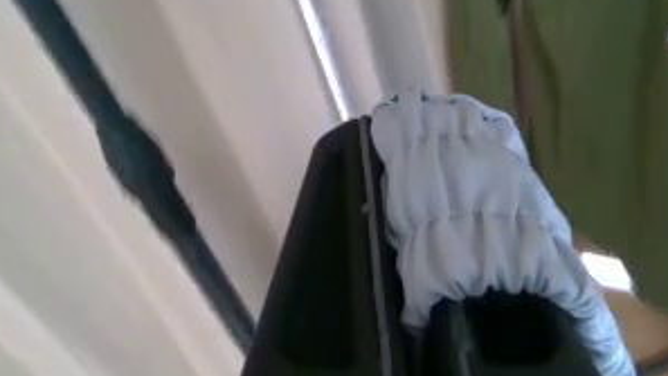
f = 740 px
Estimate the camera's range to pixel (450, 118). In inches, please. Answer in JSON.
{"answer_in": 4.5}
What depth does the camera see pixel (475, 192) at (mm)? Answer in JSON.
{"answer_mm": 97}
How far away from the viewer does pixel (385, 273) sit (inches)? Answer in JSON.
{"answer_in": 3.7}
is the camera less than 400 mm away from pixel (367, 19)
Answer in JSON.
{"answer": false}
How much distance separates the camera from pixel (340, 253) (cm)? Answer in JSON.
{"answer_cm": 9.4}
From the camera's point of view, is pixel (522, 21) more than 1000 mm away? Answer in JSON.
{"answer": false}
